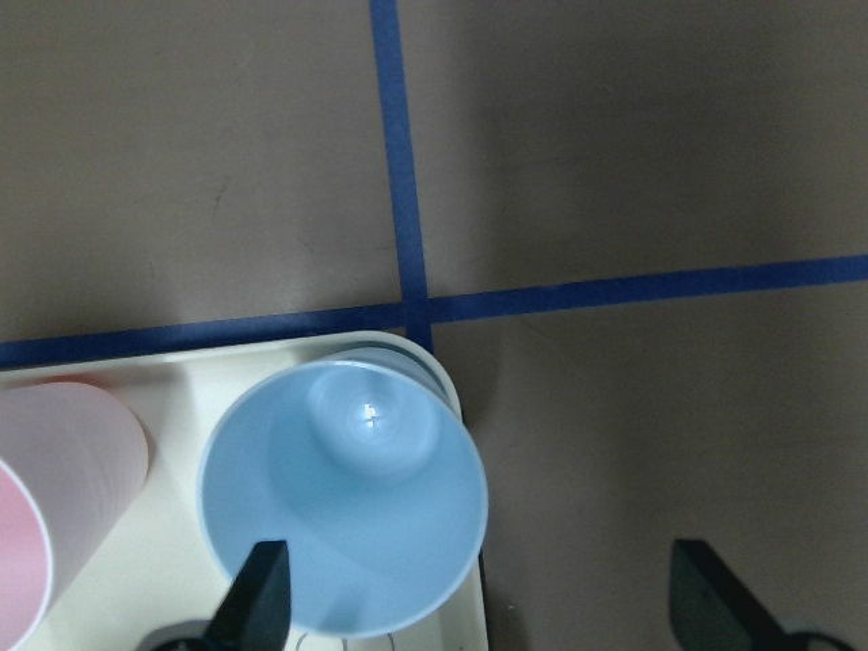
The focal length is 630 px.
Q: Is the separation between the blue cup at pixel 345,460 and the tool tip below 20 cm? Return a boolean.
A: true
